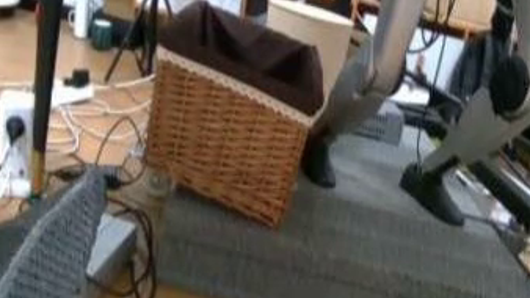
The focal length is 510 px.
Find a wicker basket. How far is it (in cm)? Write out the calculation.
Location: (226, 140)
Edge pixels: (152, 107), (295, 172)
Size in the image = √((295 - 152)² + (172 - 107)²) = 157 px
True size ≈ 28.5 cm
Depth = focal length × true size / size in the image = 510 × 28.5 / 157 = 92.6 cm
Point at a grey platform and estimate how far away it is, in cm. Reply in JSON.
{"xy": [358, 261], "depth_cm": 96.7}
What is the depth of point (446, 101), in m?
2.050
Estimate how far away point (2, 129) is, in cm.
108.1
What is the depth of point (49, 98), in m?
1.031
